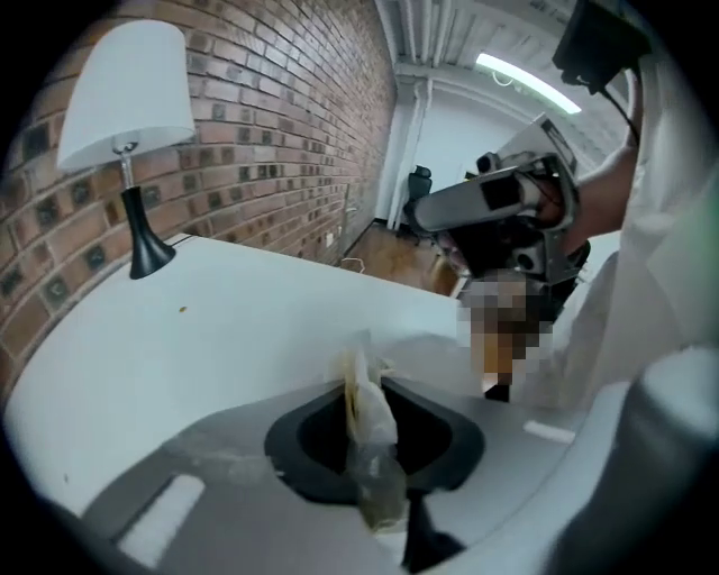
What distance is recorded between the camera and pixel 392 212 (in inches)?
110.54

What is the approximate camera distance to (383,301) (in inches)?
7.81

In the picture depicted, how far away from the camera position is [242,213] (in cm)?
45.1

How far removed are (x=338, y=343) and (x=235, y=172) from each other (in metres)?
0.578

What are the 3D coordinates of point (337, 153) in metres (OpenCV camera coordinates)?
(-0.175, -0.904, 0.905)

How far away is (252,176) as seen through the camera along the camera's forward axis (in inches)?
16.88

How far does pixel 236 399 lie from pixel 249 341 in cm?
5.0

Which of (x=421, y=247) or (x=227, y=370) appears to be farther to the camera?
(x=421, y=247)

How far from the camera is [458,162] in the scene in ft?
6.894

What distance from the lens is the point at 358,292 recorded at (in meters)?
0.204

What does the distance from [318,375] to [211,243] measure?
1.060 feet

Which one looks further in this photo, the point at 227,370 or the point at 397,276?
the point at 397,276

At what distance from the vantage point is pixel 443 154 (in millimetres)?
2098

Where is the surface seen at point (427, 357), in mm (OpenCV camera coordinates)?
(58, 59, 146)

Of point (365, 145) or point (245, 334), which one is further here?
point (365, 145)

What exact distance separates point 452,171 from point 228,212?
10.121 ft

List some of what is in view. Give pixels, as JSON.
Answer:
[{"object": "white-shaded lamp", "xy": [125, 113]}, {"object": "white table", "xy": [202, 327]}]

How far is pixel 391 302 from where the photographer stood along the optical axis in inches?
7.83
